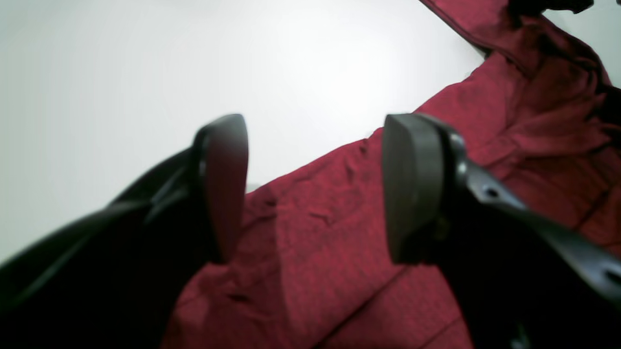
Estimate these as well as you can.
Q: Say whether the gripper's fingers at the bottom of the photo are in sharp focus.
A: No, the gripper's fingers look blurry.
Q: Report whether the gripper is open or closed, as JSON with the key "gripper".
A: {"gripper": "open"}
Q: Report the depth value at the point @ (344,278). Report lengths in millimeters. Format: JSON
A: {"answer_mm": 218}
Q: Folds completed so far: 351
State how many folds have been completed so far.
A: So far, 351 folds have been completed.
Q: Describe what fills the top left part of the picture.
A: It is a plain, pale whitish-grey surface.
